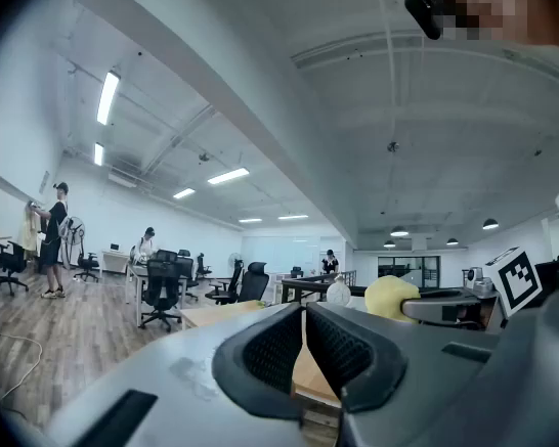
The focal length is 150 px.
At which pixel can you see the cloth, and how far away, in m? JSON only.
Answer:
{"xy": [389, 297], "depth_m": 0.178}

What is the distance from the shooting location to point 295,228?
643.2cm

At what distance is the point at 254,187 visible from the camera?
522.2cm

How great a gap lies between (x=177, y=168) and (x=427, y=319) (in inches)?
226.86

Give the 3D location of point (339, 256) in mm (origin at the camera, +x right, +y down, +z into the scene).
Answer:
(2233, 1240, 5448)

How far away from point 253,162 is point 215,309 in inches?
140.16

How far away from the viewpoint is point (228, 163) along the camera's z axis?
13.186 ft

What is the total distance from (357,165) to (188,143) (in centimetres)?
402.6

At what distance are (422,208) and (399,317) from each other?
6423mm

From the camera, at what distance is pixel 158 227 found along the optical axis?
15.820ft

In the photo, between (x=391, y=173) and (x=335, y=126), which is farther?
(x=391, y=173)

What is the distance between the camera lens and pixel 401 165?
2.76 meters

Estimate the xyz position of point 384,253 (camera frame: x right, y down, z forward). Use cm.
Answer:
(452.2, 129.5, 572.9)

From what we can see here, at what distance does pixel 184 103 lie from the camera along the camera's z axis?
6.698ft

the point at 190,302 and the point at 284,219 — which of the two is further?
the point at 284,219

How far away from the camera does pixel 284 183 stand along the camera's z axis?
15.572ft

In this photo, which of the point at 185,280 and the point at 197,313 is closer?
the point at 197,313

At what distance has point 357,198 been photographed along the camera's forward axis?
4664 mm
